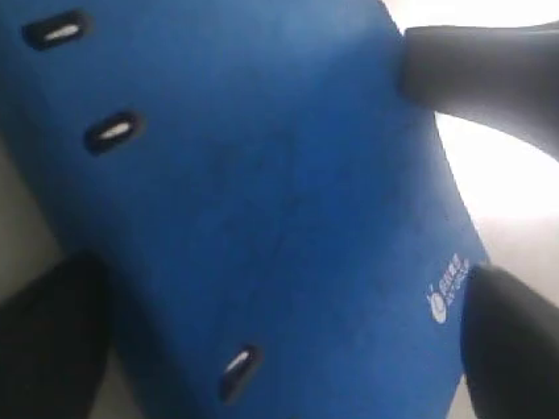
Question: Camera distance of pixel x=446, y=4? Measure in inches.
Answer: 11

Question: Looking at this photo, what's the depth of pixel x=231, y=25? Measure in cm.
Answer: 15

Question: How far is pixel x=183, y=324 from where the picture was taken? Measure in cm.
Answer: 12

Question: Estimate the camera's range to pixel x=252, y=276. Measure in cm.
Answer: 13

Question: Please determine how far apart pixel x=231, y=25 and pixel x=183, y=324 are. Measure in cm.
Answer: 7

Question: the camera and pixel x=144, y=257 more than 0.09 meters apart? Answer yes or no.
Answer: Yes

